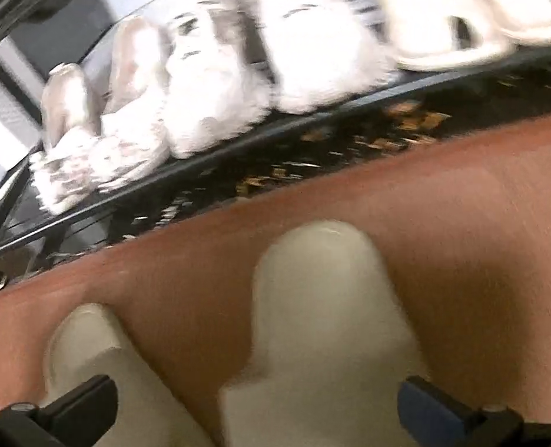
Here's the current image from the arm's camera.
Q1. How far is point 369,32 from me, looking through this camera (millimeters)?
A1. 334 millimeters or so.

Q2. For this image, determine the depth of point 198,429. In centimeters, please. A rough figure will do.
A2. Somewhere near 25 centimeters.

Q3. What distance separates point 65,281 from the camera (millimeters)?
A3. Looks like 440 millimeters.

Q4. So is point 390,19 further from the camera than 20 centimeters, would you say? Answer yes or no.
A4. yes

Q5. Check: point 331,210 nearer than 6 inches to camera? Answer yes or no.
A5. no

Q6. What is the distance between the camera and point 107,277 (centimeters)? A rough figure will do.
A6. The camera is 41 centimeters from point 107,277.

